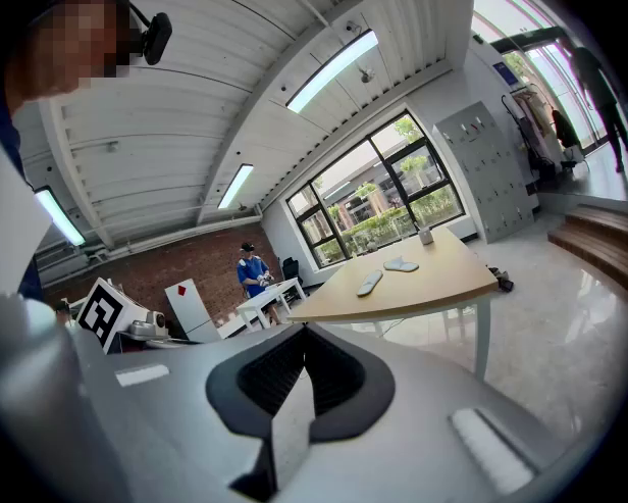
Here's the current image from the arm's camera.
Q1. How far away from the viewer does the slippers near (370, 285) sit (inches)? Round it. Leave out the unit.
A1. 29

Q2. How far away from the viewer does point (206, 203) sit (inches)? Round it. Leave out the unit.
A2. 91

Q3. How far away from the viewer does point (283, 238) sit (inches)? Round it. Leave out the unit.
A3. 161

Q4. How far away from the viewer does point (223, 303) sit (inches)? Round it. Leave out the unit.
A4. 118

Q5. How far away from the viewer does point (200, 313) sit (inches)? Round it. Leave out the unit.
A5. 85

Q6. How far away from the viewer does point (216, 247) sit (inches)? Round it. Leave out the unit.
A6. 128

